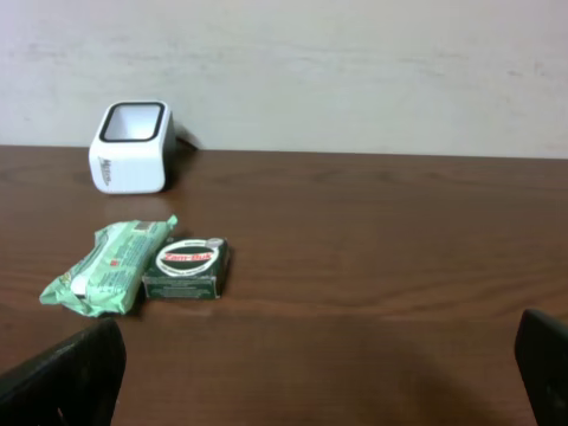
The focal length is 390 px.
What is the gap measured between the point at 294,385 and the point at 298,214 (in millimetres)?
222

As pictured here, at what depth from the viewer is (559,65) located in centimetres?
50.9

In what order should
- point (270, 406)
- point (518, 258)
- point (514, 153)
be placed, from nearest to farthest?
point (270, 406) → point (518, 258) → point (514, 153)

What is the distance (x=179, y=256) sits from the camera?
349 millimetres

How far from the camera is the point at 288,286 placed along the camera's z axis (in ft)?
1.144

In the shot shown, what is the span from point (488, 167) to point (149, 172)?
0.479 metres

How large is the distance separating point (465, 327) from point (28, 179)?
0.571 meters

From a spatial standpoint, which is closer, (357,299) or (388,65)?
(357,299)

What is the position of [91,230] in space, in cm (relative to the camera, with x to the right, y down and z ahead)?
(-21.0, 1.9, 43.8)

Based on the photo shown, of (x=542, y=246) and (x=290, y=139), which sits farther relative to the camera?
(x=290, y=139)

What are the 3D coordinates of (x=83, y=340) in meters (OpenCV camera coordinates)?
(-0.041, 0.026, 0.081)

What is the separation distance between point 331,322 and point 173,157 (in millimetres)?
347

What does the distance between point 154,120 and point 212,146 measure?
0.406ft

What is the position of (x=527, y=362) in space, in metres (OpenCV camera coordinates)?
(0.059, 0.036, 0.088)

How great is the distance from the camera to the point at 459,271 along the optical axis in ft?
1.173

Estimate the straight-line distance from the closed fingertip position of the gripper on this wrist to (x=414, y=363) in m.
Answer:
0.212

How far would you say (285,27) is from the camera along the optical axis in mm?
522

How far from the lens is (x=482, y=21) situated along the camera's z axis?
0.492 meters

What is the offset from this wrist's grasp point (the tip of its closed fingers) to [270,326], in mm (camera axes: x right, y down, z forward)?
(-18, 56, 215)

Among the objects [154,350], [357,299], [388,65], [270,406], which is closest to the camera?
[270,406]

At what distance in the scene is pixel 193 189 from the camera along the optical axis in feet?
1.679

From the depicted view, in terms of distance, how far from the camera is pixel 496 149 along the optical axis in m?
0.581

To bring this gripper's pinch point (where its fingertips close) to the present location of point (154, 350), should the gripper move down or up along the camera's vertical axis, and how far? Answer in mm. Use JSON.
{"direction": "down", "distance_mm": 68}

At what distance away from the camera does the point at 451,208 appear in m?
0.455

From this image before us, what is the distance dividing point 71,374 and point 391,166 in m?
0.536

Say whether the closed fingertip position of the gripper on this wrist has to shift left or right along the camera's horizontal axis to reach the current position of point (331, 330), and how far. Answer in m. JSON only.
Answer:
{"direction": "right", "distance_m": 0.031}

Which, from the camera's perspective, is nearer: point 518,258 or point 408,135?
point 518,258
